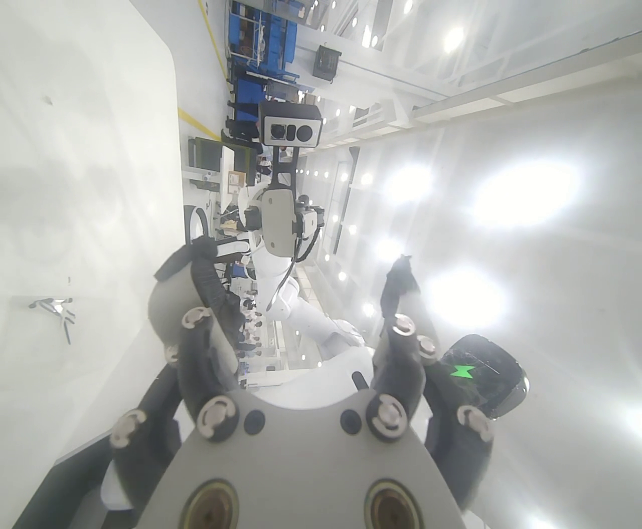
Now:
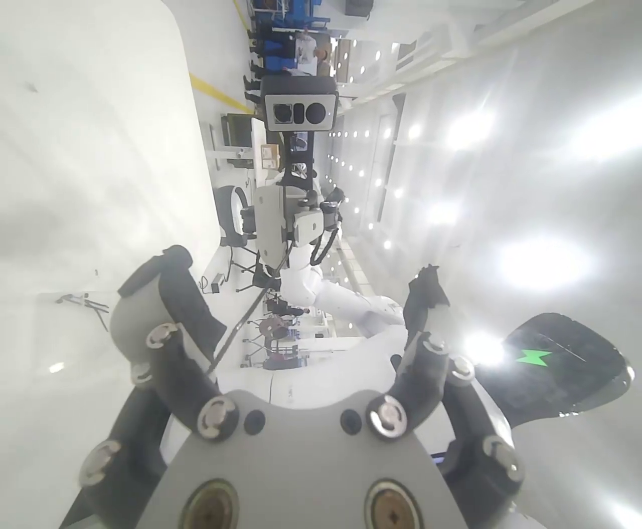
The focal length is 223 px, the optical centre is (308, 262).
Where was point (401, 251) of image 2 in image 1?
[354, 283]
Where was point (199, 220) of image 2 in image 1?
[168, 237]
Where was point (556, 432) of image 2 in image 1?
hidden
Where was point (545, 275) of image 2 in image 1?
[469, 309]
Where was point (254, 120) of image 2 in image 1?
[224, 147]
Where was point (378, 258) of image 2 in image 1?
[333, 288]
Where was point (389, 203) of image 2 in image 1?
[344, 238]
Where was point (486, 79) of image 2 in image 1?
[421, 148]
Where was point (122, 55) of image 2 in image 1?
[125, 81]
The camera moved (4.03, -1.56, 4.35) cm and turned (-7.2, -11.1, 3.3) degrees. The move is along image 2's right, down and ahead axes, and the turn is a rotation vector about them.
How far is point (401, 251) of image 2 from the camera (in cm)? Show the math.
In image 1: (354, 283)
Lens distortion: small
Without the rotation = (354, 283) rotated by (7.2, 11.1, -3.3) degrees = (402, 251)
Parallax in x = 402 - 401 = 1 px, too small to triangulate
Depth ≈ 550.2 cm
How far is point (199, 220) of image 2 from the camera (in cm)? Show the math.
In image 1: (168, 237)
Lens distortion: small
Without the rotation = (168, 237) rotated by (7.2, 11.1, -3.3) degrees = (219, 218)
Parallax in x = 219 - 199 = 20 px
Pixels from centre = 219 - 308 = -89 px
Depth = (focal length * move right - pixels from centre * move ahead) / parallax = (223 * 4.03 - (-89) * 4.35) / 20 = (898.69 - (-387.15)) / 20 = 1285.84 / 20 = 64.3 cm
